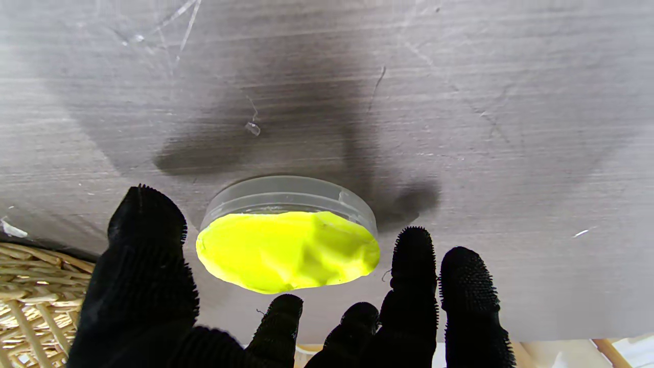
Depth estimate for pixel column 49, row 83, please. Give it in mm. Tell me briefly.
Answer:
Roughly 80 millimetres.
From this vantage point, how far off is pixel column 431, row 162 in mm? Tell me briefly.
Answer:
Somewhere near 109 millimetres.
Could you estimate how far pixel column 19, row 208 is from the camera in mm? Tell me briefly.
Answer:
Depth: 135 millimetres.
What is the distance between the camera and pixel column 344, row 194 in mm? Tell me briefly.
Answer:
Estimated at 117 millimetres.
